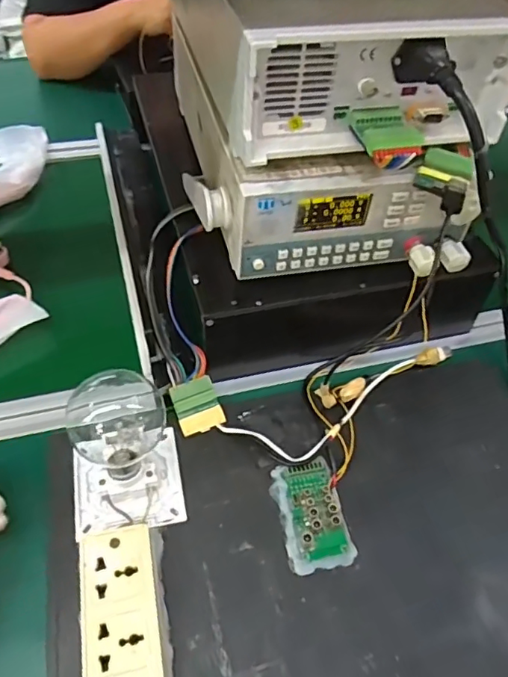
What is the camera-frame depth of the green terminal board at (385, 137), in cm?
40.3
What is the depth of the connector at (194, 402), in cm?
49.2
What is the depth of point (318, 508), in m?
0.432
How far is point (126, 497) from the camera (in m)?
0.428
